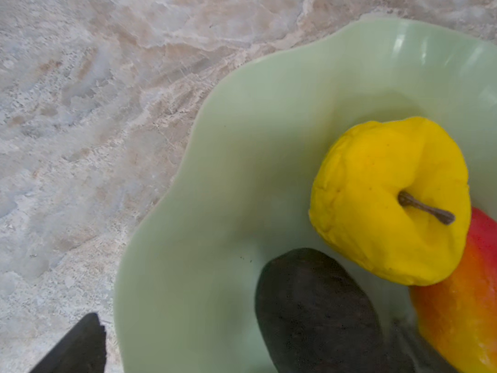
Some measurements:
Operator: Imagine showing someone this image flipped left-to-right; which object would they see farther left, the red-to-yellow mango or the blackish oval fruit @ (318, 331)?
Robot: The red-to-yellow mango.
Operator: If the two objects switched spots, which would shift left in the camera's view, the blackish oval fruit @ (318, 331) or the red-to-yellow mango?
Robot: The red-to-yellow mango.
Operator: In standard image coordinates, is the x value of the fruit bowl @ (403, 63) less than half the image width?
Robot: No.
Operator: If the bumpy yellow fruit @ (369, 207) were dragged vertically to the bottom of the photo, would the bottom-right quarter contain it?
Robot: Yes.
